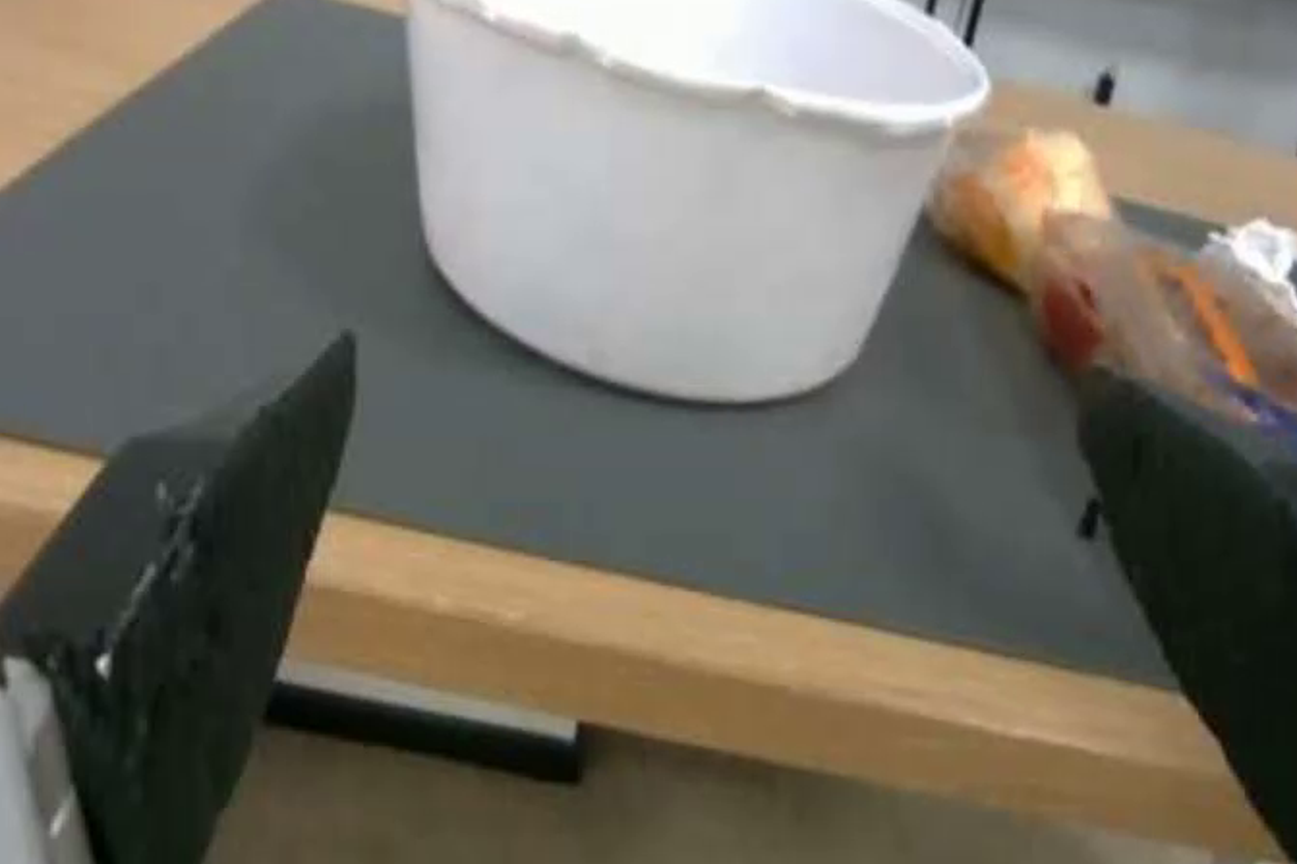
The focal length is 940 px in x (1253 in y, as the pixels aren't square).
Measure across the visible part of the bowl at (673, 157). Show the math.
Actual span: about 18.2 cm
Edges: (409, 64), (906, 240)
Span in pixels = sqrt((906 - 409)^2 + (240 - 64)^2) = 527 px
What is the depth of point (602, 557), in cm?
27.4
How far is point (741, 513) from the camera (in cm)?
30.2
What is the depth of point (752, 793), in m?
1.30
